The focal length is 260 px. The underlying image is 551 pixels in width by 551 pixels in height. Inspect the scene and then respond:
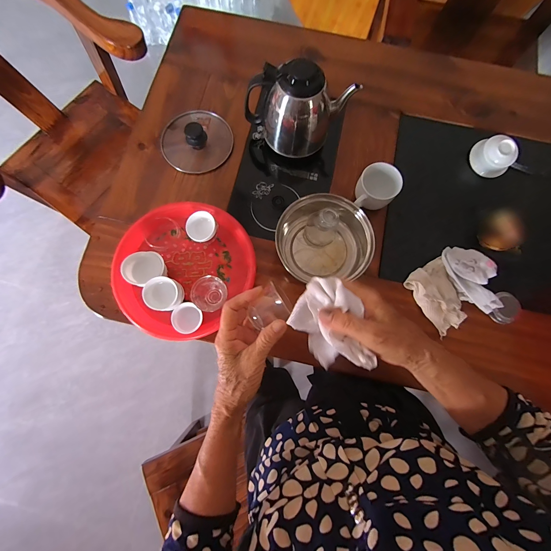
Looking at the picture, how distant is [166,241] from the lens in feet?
1.71

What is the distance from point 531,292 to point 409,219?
0.960 ft

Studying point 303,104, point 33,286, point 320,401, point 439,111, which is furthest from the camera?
point 33,286

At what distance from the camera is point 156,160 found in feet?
1.84

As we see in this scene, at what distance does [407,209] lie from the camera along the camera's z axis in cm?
55.0

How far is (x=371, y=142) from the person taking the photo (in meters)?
0.57

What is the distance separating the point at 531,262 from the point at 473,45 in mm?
1096

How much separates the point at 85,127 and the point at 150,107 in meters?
0.59

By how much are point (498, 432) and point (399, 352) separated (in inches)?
5.58

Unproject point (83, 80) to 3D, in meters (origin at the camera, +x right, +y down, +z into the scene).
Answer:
(-1.077, -1.094, 1.478)

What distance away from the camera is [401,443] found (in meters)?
0.27

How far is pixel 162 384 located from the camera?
3.789 feet

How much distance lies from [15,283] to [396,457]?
163.9cm

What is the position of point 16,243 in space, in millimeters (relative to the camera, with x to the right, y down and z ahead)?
(-1138, -140, 1158)

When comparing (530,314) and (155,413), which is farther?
(155,413)

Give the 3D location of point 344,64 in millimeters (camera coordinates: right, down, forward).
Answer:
(158, -486, 607)

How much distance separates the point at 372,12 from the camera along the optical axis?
119.1 centimetres

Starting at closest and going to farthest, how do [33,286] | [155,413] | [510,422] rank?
1. [510,422]
2. [155,413]
3. [33,286]

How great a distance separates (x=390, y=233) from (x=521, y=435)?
368 mm

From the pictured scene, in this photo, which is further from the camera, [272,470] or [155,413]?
[155,413]

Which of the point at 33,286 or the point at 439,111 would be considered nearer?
the point at 439,111

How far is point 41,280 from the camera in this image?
1.27m

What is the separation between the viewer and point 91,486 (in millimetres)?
1026
